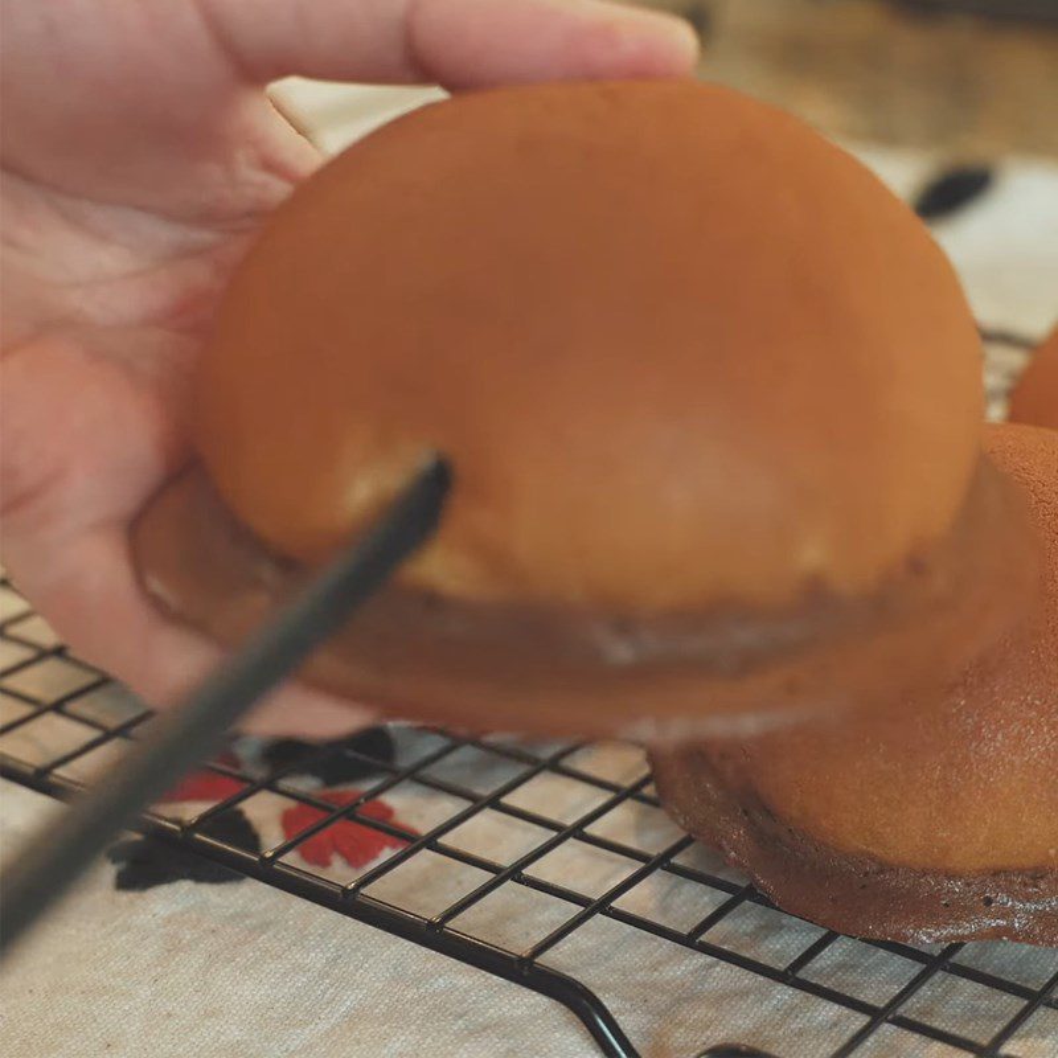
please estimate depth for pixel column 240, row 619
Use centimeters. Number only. 30.8
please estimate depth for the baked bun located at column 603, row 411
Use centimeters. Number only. 29.1
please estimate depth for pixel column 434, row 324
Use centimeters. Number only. 29.7
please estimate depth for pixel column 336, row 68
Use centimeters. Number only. 39.8
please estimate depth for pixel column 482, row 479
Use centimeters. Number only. 29.3
